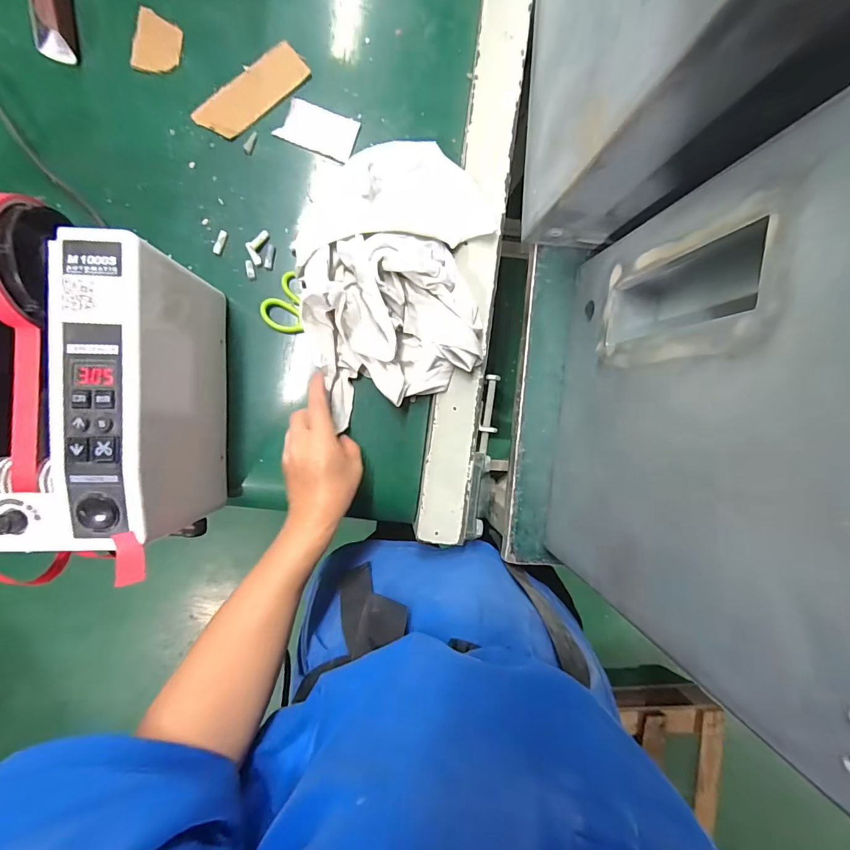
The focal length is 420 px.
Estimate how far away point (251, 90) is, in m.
0.405
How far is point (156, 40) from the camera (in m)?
0.394
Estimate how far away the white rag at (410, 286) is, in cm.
38.8
